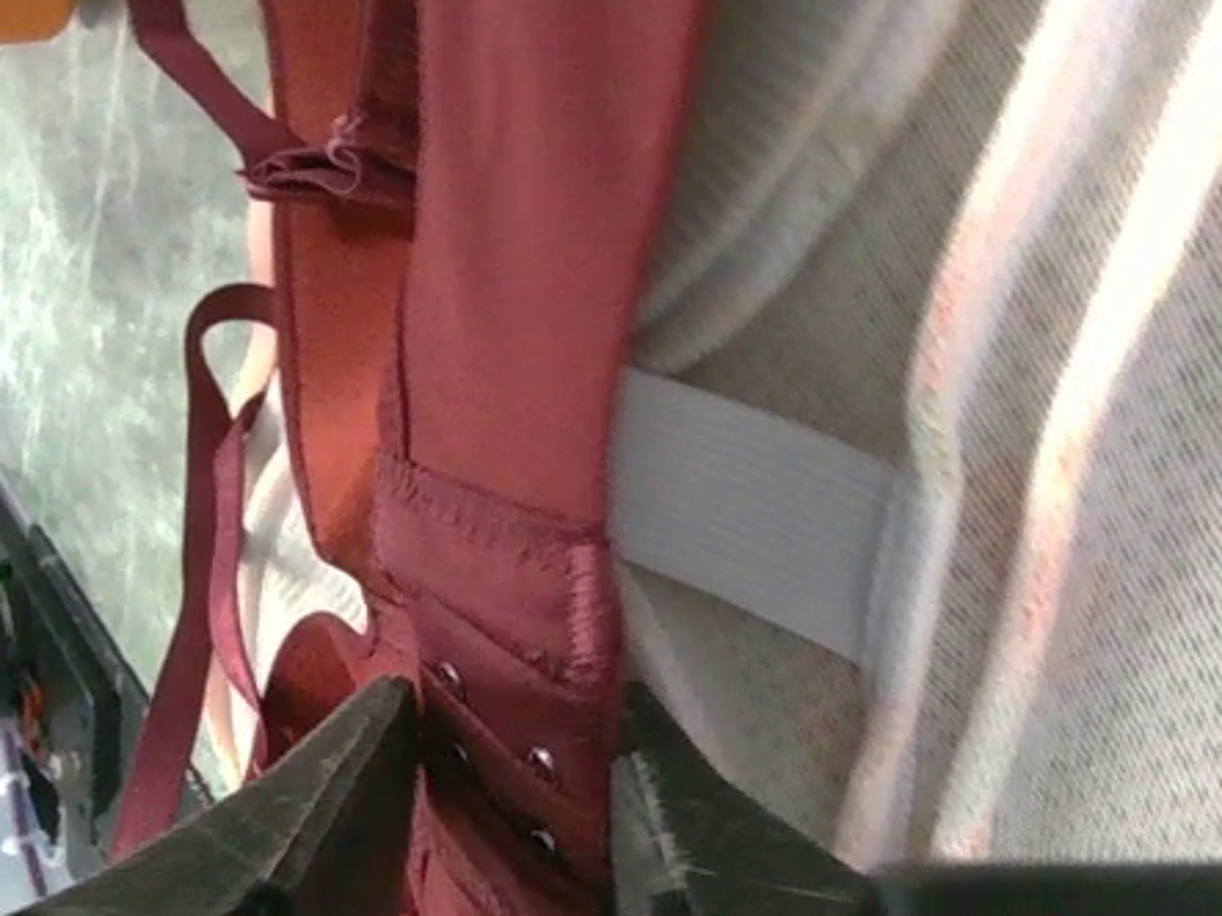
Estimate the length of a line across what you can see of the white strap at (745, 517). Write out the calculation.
Physical size: about 2.7 cm
Endpoints: (714, 593), (786, 420)
Size in pixels = sqrt((786 - 714)^2 + (593 - 420)^2) = 187 px
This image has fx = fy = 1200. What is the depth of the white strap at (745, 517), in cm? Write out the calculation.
Distance = focal length * physical size / size in pixels = 1200 * 2.7 / 187 = 17.3 cm
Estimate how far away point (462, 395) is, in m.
0.126
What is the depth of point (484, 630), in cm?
12.7
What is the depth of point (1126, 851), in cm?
12.8
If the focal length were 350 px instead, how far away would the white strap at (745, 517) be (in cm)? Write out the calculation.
Distance = focal length * physical size / size in pixels = 350 * 2.7 / 187 = 5.1 cm
